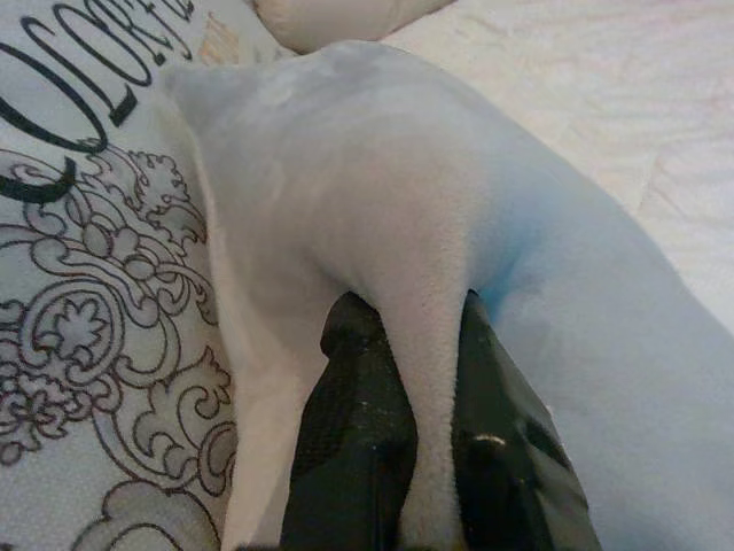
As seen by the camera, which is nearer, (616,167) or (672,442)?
(672,442)

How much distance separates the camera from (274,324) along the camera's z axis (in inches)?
5.63

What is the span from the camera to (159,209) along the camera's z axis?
20.1 cm

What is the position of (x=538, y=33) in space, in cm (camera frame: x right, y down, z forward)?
(23.2, -34.5, 64.9)

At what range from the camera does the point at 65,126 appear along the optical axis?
0.189 m

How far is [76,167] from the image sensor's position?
0.180 m

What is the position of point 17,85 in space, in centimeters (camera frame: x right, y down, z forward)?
(-14.0, -7.7, 18.3)

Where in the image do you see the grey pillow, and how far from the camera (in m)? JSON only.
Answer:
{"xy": [426, 264], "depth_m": 0.072}

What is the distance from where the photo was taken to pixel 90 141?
0.640 ft

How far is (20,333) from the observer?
0.128 m

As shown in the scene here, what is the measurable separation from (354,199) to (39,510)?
105mm

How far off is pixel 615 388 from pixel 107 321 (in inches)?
5.79

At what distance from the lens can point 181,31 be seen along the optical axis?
1.102 feet

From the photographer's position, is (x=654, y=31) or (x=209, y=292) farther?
(x=654, y=31)

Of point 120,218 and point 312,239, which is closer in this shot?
point 312,239

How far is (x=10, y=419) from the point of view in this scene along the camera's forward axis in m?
0.116

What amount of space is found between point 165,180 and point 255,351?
0.113m

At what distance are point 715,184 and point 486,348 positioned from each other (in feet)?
1.318
